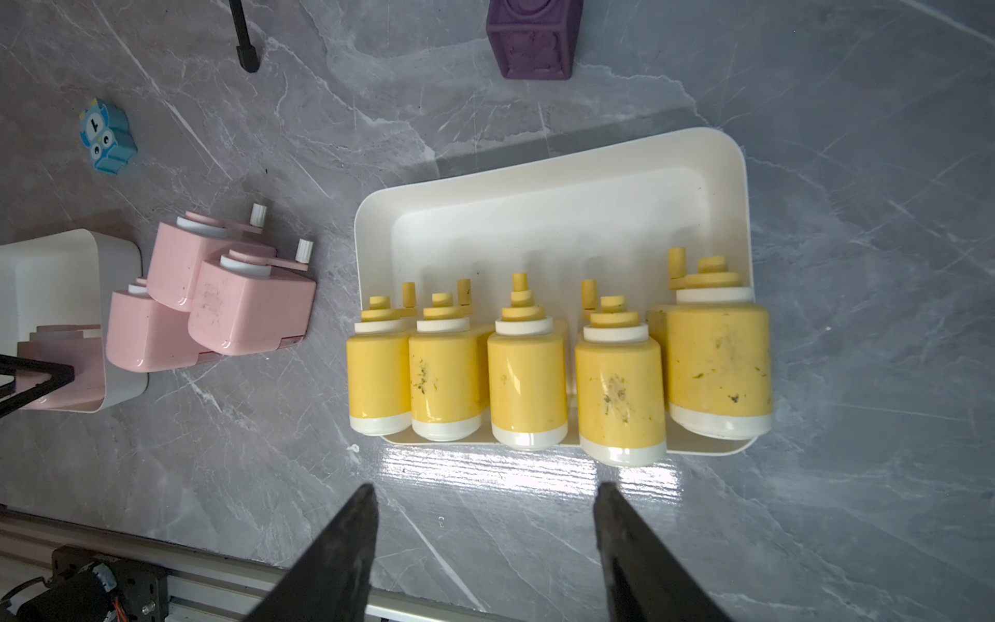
0.1 m: is the blue owl block at [105, 137] wider than that?
Answer:
No.
How far apart are the purple cube at [534, 29] and the blue owl block at [105, 137] in real space, point to point?
Answer:
Approx. 0.500 m.
The blue owl block at [105, 137] and the purple cube: which is further from the camera?
Answer:
The blue owl block.
